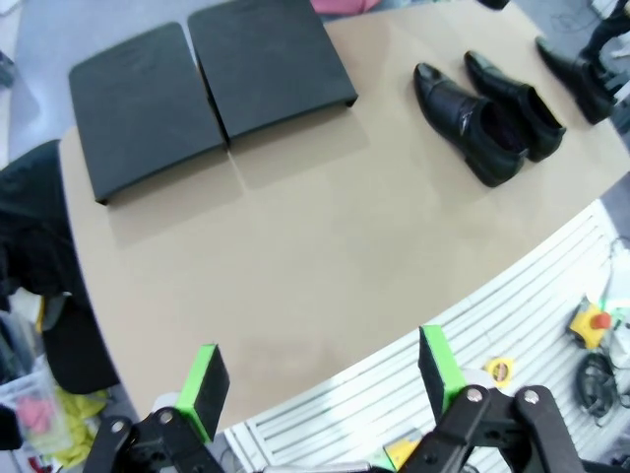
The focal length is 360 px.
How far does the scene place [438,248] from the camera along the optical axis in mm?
540

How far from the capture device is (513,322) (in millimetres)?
659

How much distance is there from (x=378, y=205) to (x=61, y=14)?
2.785 m

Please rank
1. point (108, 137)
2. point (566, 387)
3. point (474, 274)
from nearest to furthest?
point (108, 137)
point (474, 274)
point (566, 387)

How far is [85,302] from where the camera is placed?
88.4cm

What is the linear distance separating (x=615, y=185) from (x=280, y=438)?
7.933ft

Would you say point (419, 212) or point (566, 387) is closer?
point (419, 212)

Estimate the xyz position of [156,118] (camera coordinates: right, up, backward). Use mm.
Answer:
(-236, 183, -472)

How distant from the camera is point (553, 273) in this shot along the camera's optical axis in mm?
693

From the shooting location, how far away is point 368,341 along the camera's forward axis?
0.496 meters

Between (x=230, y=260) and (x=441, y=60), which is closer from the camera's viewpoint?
(x=230, y=260)

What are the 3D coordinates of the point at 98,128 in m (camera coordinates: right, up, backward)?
(-0.330, 0.174, -0.456)

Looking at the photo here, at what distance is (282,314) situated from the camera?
19.56 inches

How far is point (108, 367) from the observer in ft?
2.974

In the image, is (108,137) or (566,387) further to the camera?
(566,387)

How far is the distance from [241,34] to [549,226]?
2.087 feet

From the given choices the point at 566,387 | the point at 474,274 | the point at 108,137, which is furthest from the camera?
the point at 566,387

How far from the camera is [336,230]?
53.5 cm

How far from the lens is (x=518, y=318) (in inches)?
26.05

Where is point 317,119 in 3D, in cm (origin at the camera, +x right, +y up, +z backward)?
(0.3, 20.8, -58.2)

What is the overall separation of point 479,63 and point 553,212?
0.330 m

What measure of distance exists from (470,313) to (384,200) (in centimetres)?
30.5

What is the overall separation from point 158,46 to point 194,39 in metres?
0.059
